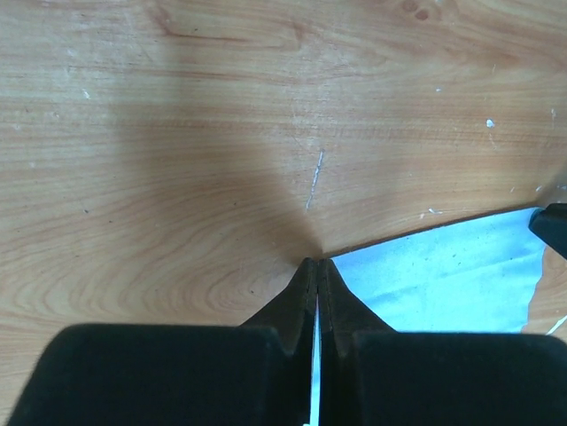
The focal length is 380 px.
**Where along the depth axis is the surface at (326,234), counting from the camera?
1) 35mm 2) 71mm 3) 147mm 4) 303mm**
3

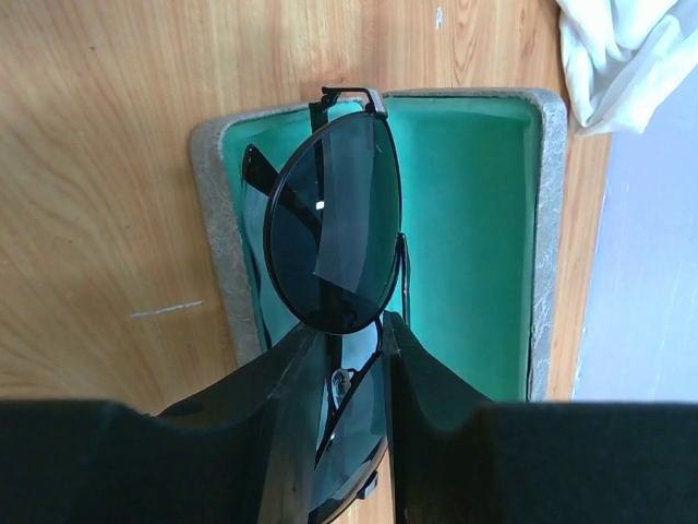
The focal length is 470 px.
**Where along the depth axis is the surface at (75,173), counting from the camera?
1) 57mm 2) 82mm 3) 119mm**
3

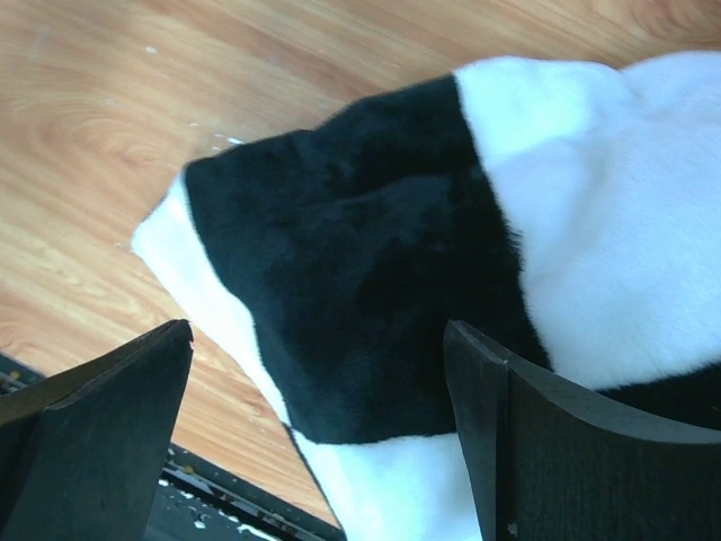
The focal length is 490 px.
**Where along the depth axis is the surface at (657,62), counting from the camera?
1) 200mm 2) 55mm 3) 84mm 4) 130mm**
1

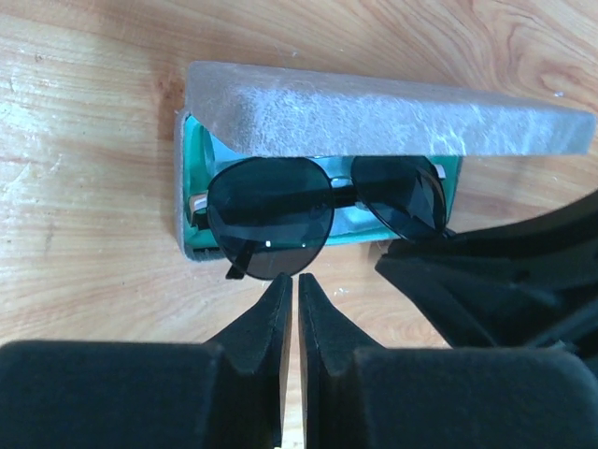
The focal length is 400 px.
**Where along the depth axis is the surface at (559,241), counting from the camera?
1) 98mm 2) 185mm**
2

